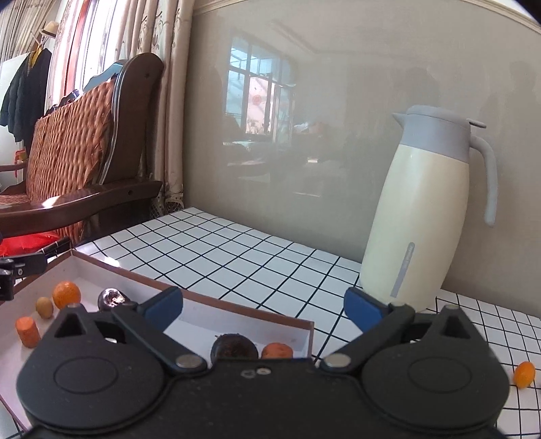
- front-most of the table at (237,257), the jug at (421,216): The jug
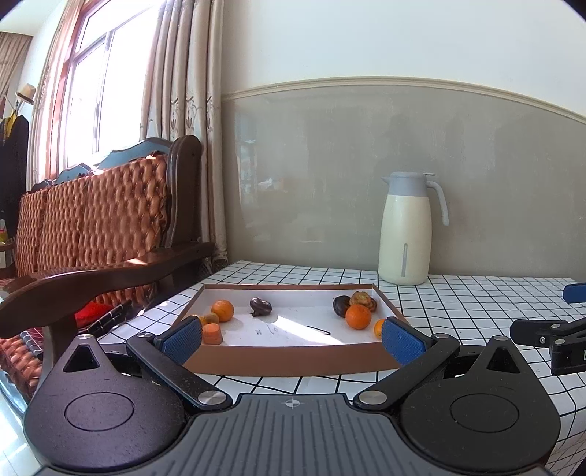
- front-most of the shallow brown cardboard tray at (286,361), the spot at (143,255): The shallow brown cardboard tray at (286,361)
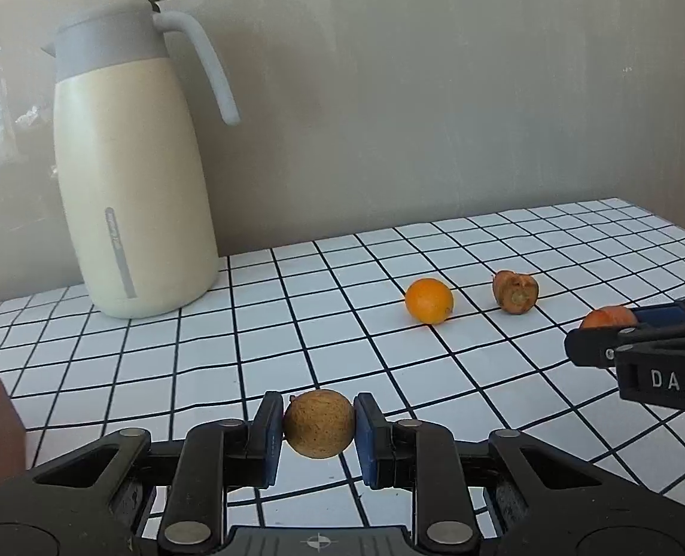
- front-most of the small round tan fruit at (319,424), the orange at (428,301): The small round tan fruit
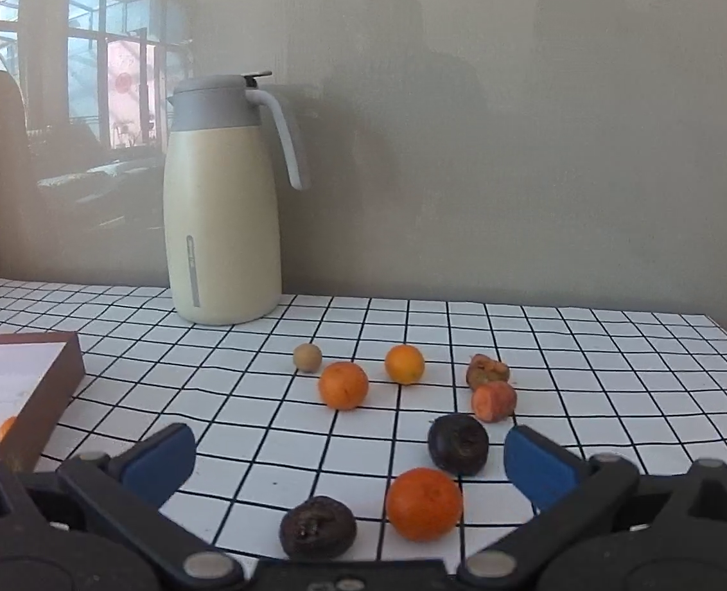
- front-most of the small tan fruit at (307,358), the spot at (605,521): The spot at (605,521)
